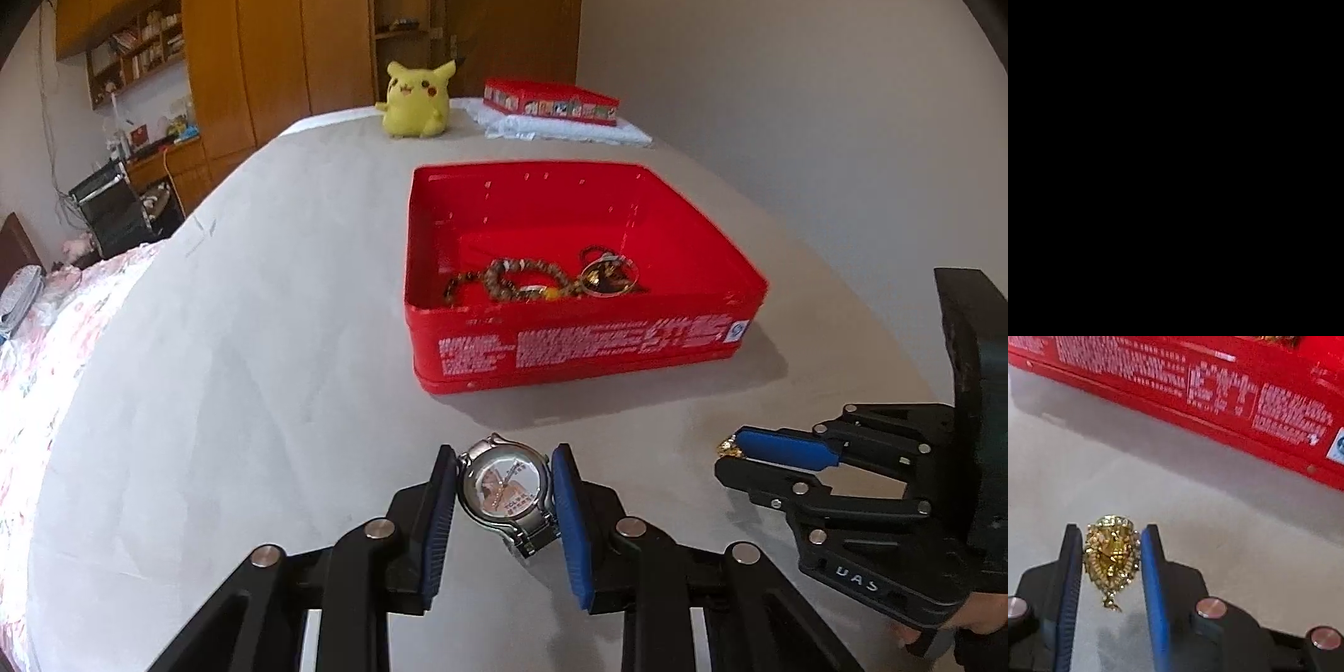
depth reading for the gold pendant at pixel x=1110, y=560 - 124 millimetres.
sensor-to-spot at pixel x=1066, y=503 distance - 176 millimetres.
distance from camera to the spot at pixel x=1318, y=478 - 190 millimetres.
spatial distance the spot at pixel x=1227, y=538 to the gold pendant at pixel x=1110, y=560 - 66 millimetres.
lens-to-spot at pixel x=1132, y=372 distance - 189 millimetres.
